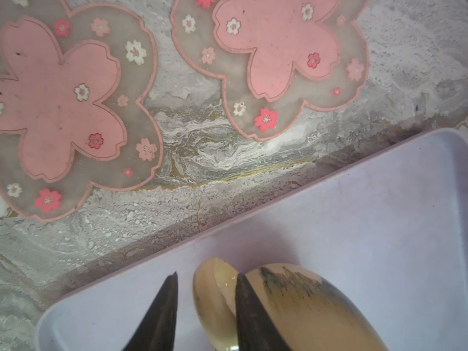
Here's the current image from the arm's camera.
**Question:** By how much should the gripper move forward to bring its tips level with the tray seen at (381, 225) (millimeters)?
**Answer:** Approx. 76 millimeters.

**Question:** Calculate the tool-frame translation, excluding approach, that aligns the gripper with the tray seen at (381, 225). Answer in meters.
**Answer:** 0.161 meters to the right, 0.034 meters down.

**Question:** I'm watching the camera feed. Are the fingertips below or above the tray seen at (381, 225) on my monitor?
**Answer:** Below.

